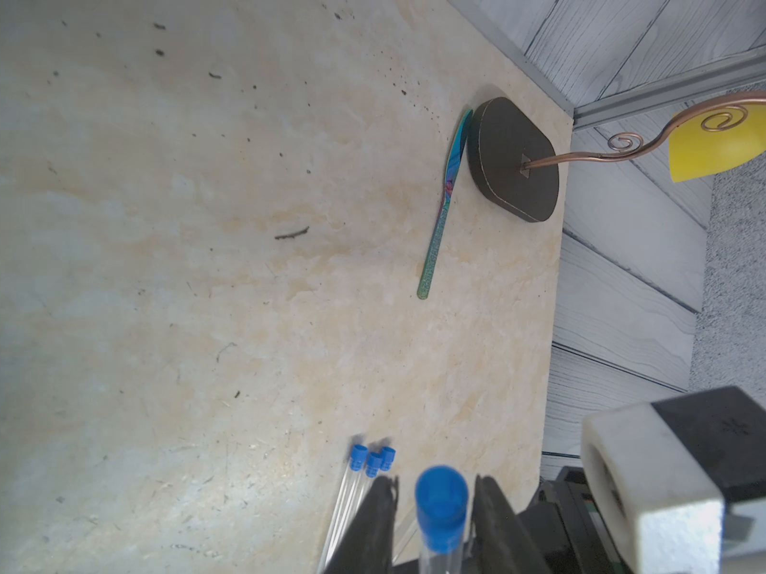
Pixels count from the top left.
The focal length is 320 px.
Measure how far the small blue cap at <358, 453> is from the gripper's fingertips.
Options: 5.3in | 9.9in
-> 9.9in
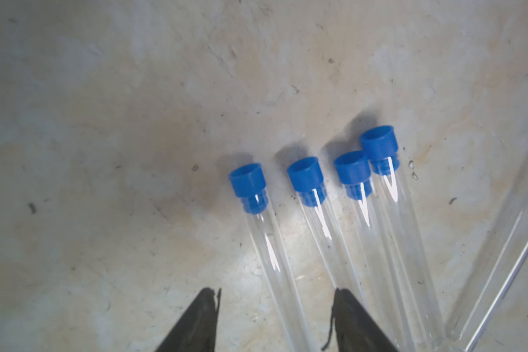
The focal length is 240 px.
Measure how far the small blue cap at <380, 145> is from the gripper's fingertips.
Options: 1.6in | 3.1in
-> 3.1in
